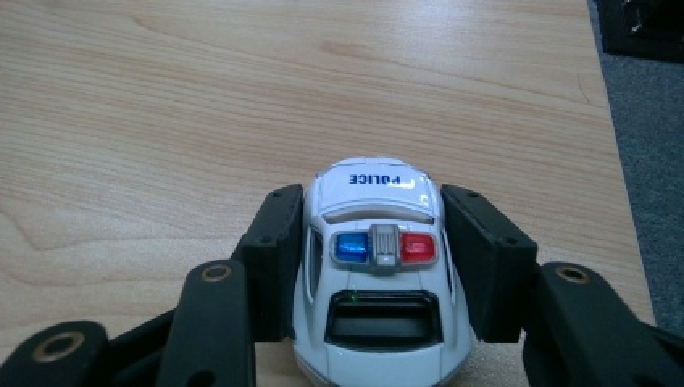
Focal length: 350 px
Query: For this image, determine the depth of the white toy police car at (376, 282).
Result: Roughly 0.06 m.
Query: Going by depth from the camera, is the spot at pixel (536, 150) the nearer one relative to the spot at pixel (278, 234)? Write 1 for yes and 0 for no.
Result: 0
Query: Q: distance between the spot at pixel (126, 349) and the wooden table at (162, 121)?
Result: The distance is about 0.10 m.
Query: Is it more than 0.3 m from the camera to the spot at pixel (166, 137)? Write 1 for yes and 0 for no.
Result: 0
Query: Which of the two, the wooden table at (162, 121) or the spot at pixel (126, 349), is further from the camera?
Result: The wooden table at (162, 121).
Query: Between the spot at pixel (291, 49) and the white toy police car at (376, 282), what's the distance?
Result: Roughly 0.12 m in a straight line.
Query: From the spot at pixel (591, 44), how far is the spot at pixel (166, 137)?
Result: ~0.18 m
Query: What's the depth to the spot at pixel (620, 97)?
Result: Its depth is about 0.96 m.
